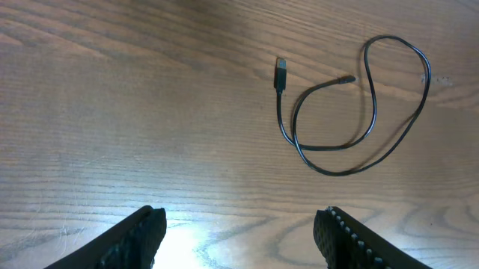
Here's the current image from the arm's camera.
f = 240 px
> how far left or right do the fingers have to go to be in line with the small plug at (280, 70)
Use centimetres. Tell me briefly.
5.1 centimetres to the right or so.
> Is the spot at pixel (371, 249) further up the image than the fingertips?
No.
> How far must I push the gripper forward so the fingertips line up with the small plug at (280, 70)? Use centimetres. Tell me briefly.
Approximately 25.5 centimetres.
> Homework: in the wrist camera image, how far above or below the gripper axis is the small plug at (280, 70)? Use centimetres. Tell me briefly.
Just 0.7 centimetres up.
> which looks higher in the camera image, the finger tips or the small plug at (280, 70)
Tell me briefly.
In the camera image, the small plug at (280, 70) appears higher than the finger tips.
